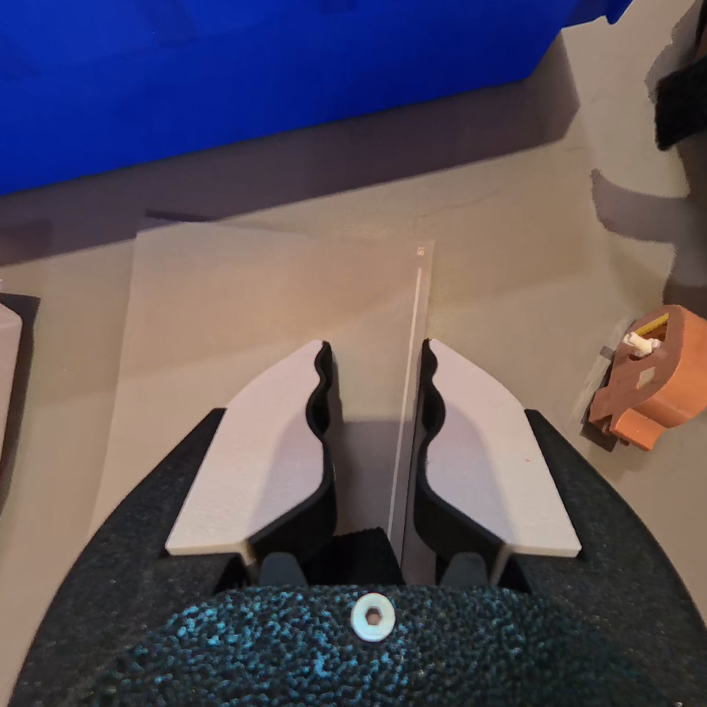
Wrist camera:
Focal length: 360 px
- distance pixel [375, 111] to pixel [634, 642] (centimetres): 19.2
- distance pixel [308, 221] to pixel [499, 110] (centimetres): 10.1
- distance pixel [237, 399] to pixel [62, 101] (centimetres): 11.8
